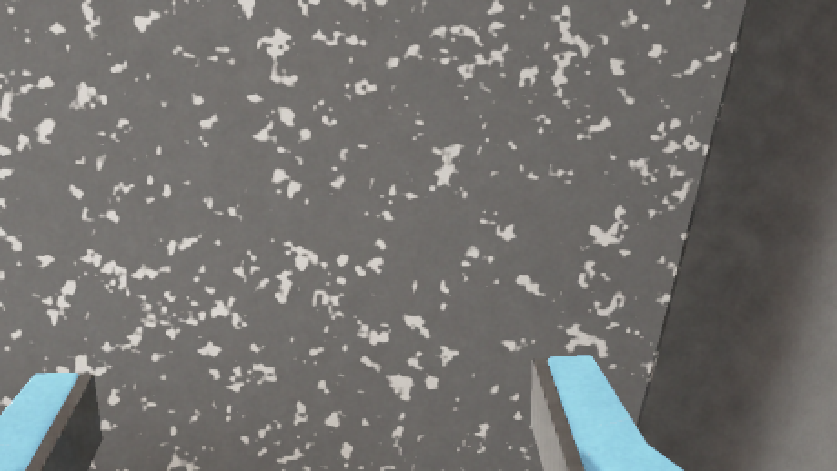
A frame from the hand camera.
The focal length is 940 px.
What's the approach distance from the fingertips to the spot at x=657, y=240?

Approx. 17.6 centimeters.

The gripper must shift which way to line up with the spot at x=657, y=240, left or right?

Right.

